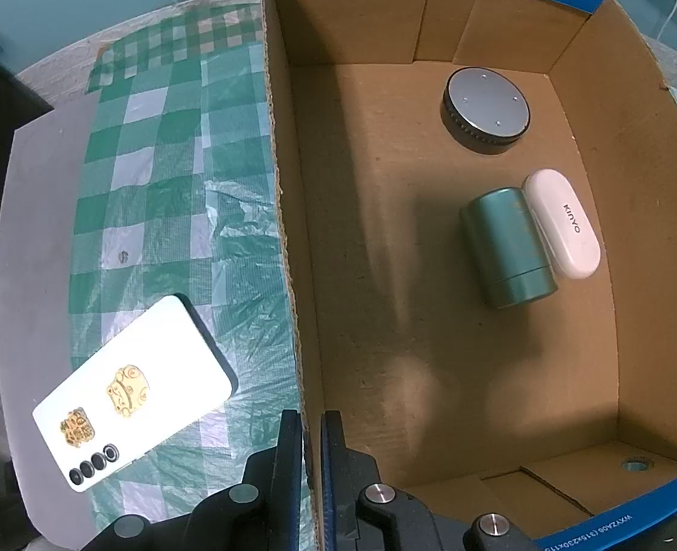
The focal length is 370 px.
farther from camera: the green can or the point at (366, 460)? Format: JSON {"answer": "green can"}
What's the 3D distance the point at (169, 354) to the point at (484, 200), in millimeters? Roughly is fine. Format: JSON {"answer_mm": 203}
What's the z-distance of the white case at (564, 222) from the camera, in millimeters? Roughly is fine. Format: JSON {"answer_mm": 200}
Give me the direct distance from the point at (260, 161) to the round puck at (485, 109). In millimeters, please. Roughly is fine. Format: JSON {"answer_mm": 151}
